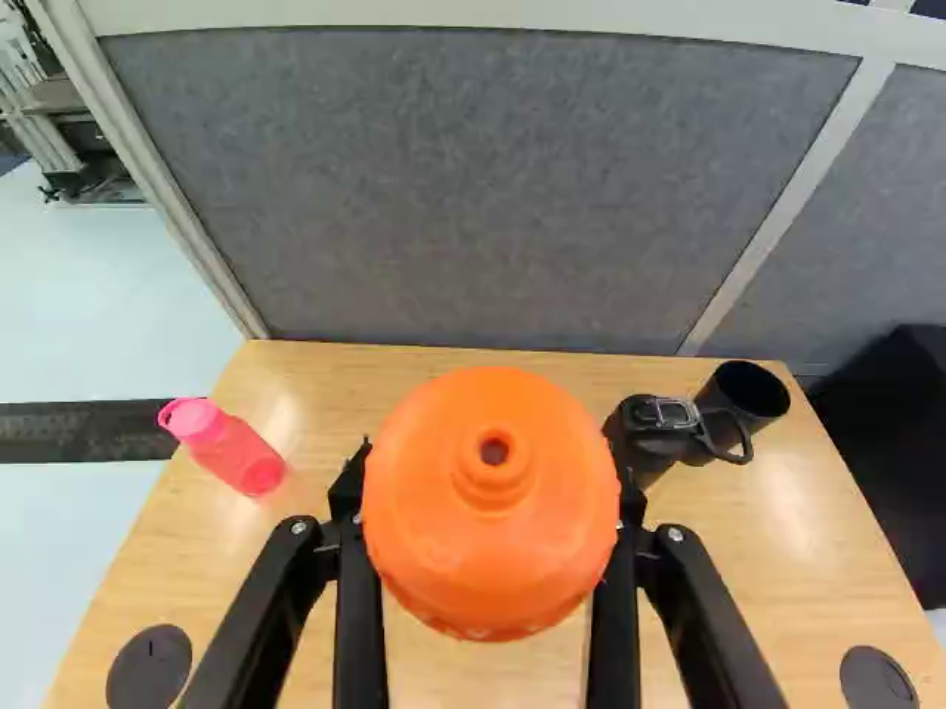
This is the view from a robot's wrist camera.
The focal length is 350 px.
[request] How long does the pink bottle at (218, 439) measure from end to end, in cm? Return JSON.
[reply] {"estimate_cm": 17.0}
